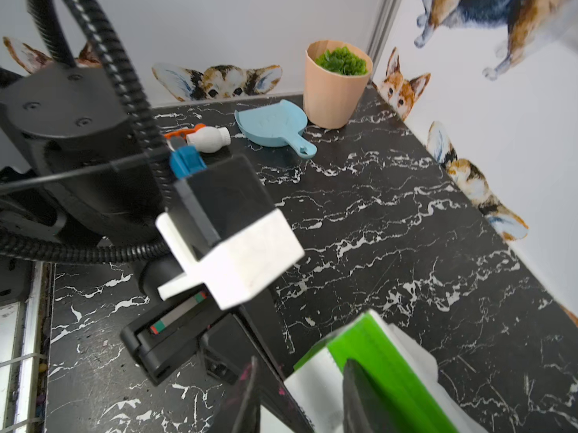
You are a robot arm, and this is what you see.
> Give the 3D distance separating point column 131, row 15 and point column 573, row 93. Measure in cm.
73.7
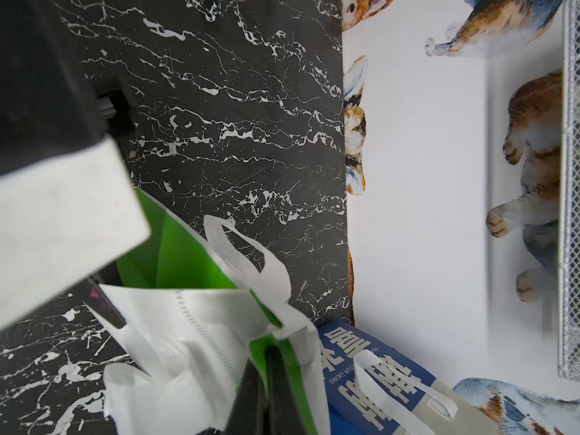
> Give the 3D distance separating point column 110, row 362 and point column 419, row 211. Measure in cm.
54.4
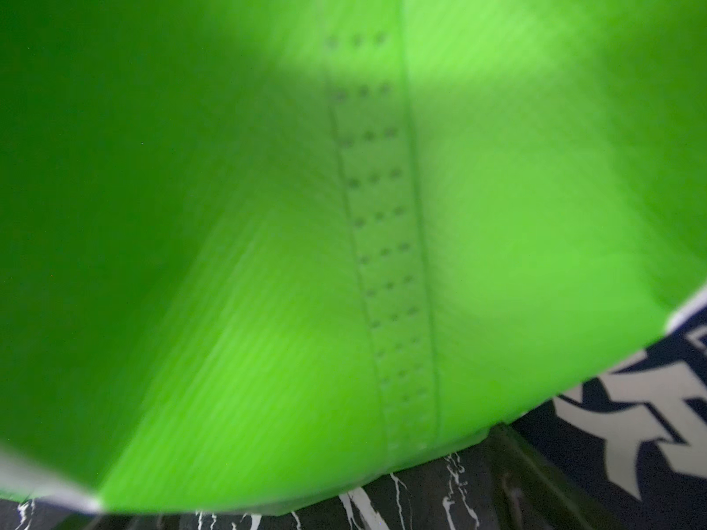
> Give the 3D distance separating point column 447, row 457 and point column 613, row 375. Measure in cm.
8.2
